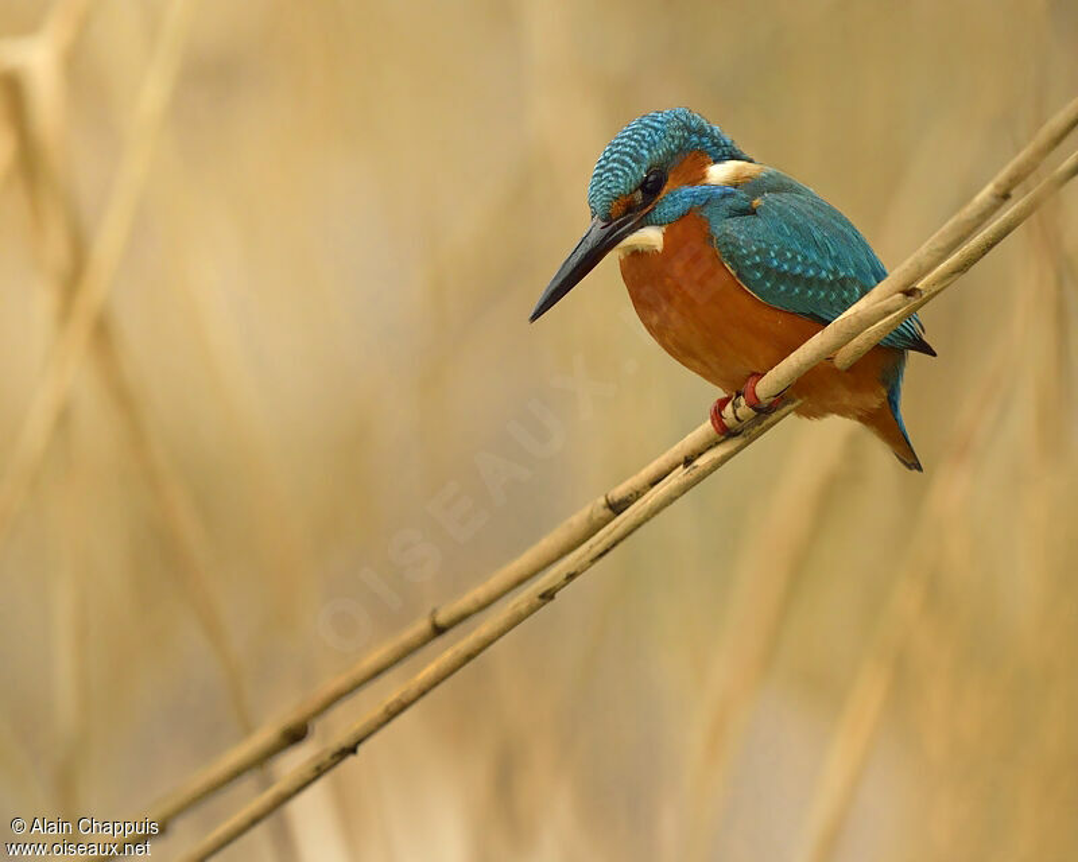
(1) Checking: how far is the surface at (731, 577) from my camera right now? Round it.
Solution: approx. 50 centimetres
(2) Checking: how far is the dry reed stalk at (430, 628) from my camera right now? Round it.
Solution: approx. 40 centimetres
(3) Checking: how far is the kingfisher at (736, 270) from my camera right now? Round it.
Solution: approx. 39 centimetres
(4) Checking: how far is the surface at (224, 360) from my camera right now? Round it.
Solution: approx. 53 centimetres
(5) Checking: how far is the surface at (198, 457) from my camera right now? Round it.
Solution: approx. 53 centimetres
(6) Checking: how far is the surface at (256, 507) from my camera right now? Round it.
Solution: approx. 53 centimetres
